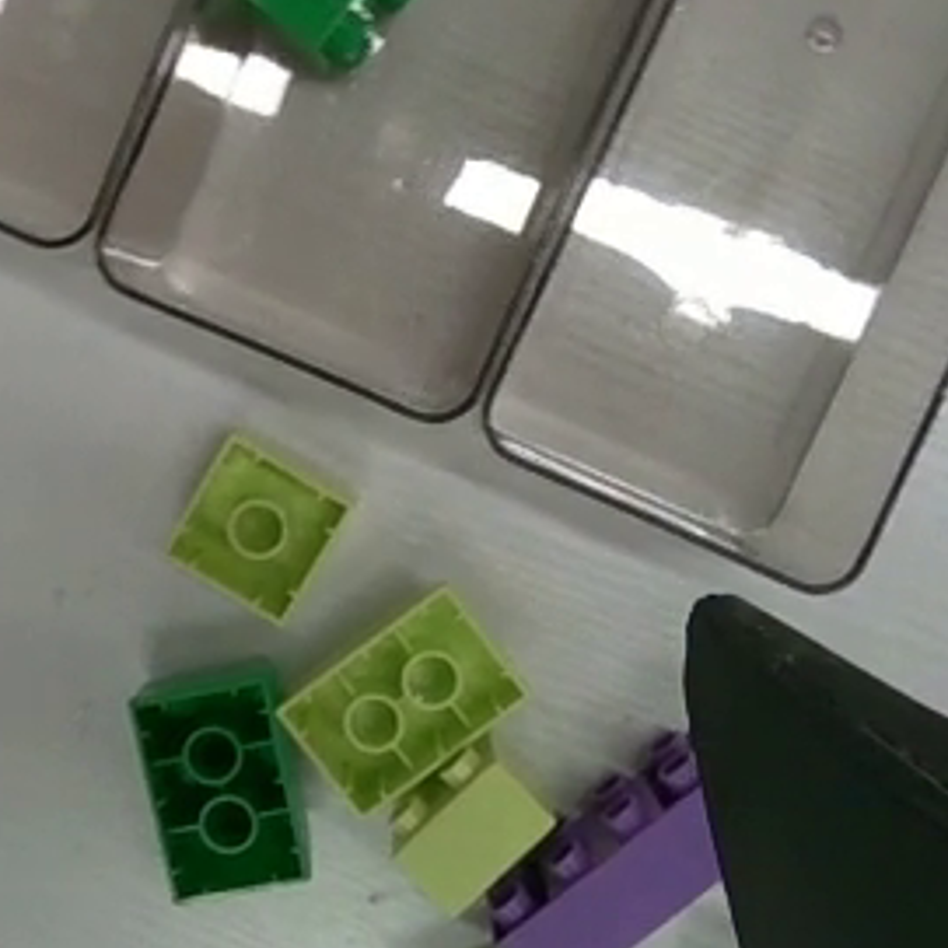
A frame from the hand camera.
If you nudge a selection box from the green brick @ (428, 687) to the dark green lego @ (211, 743) on this image using arrow keys, do you press right or left?

left

Which of the purple curved brick @ (631, 862) or the green brick @ (428, 687) would a wiper moving downward from the image's top border reach sooner?

the green brick

After a horizontal flip of the picture, would the dark green lego @ (211, 743) sit further to the right or left than the purple curved brick @ (631, 862)?

right

If the green brick @ (428, 687) and the purple curved brick @ (631, 862) traded places in a tray, with the green brick @ (428, 687) moving to where the purple curved brick @ (631, 862) is, which way in the image would the green brick @ (428, 687) move, right or left?

right

